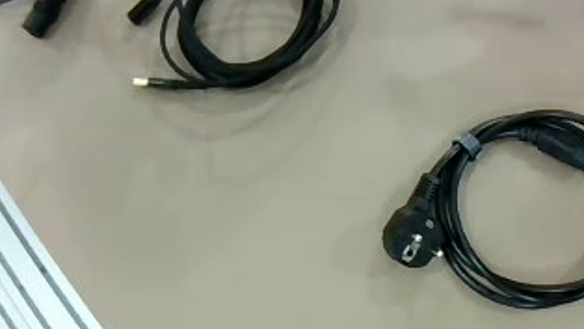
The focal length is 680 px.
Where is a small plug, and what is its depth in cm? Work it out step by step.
Position in the image: (413, 235)
Edges: (387, 221), (438, 221)
Span in the image = 438 - 387 = 51 px
True span ≈ 3.3 cm
Distance from the camera = focal length × true span / span in the image = 680 × 3.3 / 51 = 44.0 cm
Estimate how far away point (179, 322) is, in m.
0.459
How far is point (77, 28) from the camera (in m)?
0.523
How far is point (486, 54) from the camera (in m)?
0.505
